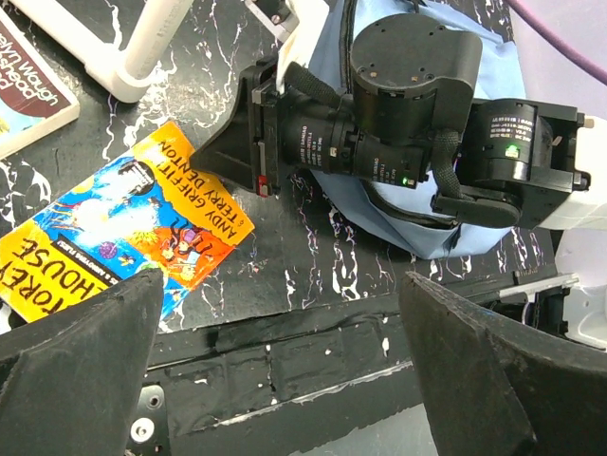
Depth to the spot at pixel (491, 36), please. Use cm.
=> 63.2 centimeters.
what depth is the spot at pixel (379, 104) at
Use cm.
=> 23.4 centimeters.
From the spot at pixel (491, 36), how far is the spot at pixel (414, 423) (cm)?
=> 56.7 centimeters.
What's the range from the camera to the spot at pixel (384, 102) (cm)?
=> 23.1 centimeters.
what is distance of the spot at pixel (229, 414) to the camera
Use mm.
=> 392 millimeters.
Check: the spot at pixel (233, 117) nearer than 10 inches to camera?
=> No.
